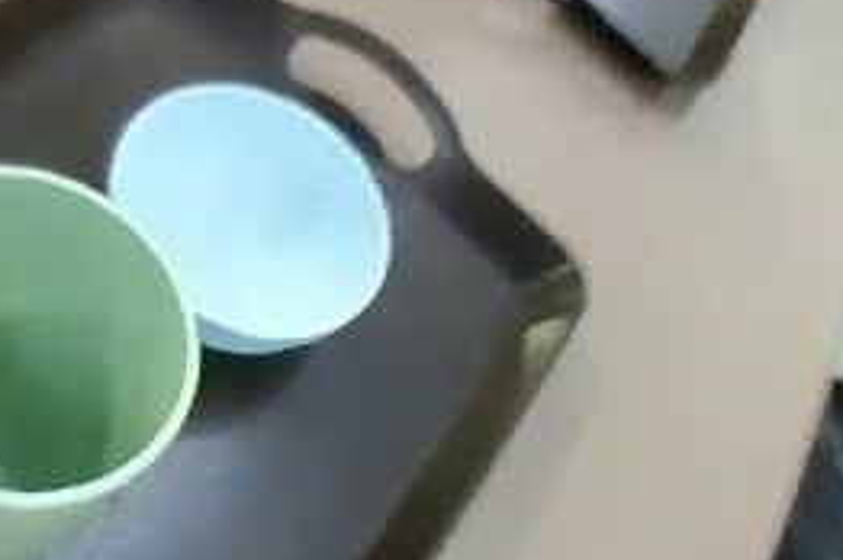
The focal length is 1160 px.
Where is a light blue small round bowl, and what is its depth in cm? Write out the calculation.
Location: (249, 214)
Opposite edges: (180, 88), (333, 330)
Size in pixels = √((333 - 180)² + (330 - 88)²) = 286 px
True size ≈ 11.4 cm
Depth = focal length · true size / size in pixels = 1160 · 11.4 / 286 = 46.2 cm
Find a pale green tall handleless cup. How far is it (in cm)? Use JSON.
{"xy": [11, 384], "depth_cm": 36.1}
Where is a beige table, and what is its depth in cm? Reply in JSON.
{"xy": [667, 477], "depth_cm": 55.3}
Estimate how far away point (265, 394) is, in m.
0.47
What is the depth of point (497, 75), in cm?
62.3
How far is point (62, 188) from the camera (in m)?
0.28
